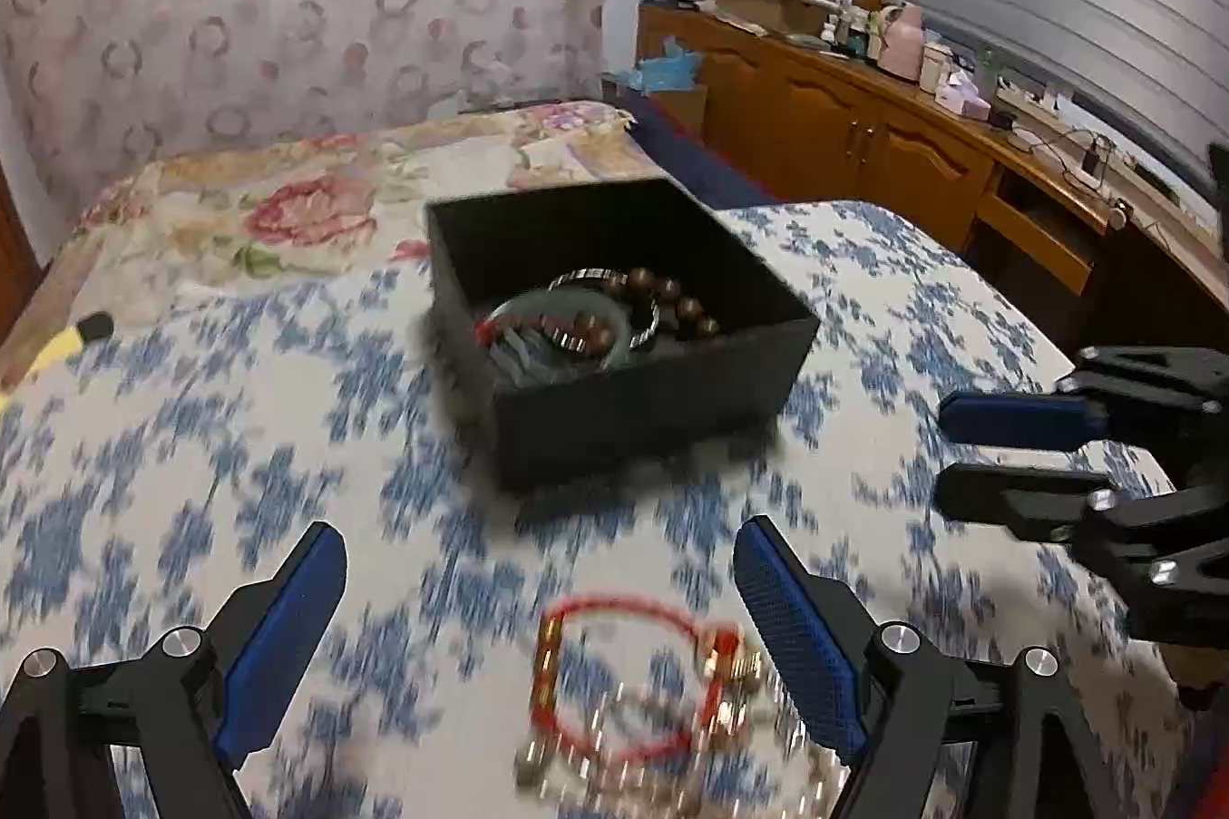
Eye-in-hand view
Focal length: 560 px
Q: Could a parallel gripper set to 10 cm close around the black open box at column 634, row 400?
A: no
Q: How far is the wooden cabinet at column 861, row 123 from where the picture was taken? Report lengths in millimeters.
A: 1201
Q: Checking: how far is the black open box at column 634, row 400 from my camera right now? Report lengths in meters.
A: 0.182
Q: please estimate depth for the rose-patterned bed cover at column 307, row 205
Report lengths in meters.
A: 0.947
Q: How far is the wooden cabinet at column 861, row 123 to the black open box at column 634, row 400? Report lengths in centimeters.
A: 147.5
